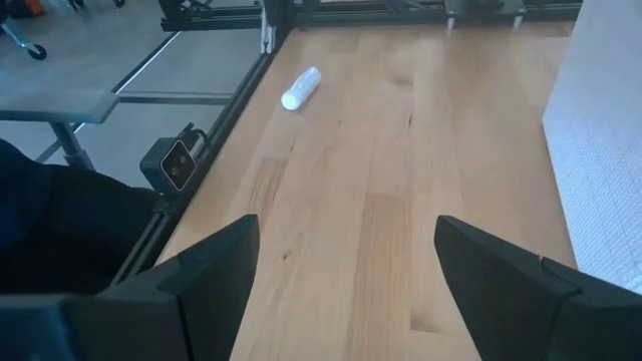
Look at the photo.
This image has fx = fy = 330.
For the fingers to line up with the white tube, the hand should shift 0.04m left.
To line up on the white tube, the camera view shows the gripper should go up.
The forward offset of the white tube from the gripper's fingertips along the tool axis is 0.37m.
